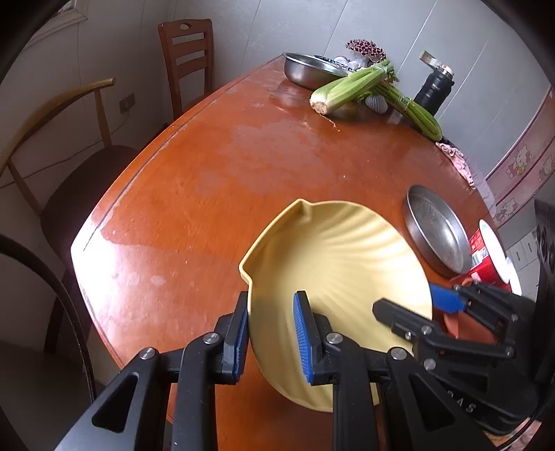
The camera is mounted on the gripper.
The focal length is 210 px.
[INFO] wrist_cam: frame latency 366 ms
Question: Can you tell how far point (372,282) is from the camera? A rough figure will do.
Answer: 15 cm

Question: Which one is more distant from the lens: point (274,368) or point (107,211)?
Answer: point (107,211)

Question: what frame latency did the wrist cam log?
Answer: 366 ms

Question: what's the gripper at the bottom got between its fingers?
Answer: it has the edge of a pale yellow dish between its fingers.

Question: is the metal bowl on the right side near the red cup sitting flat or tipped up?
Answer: it's tipped up on its side.

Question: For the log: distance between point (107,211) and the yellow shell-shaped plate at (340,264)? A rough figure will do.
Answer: 19 cm

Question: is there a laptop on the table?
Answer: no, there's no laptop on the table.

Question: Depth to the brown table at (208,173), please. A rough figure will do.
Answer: 18 cm

